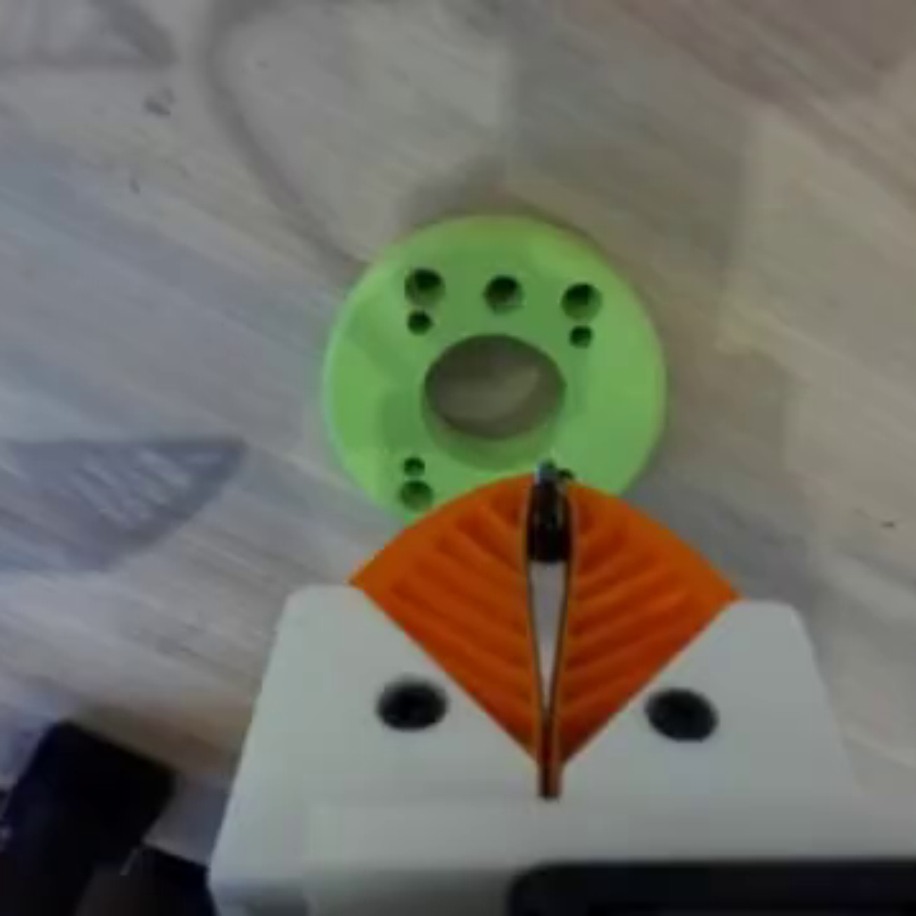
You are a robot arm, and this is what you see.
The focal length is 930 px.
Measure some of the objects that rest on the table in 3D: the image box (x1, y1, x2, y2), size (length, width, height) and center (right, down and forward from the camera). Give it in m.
green round disc: [323, 216, 667, 517], [0.085, 0.075, 0.021], [0.008, -0.026, 0.243] m

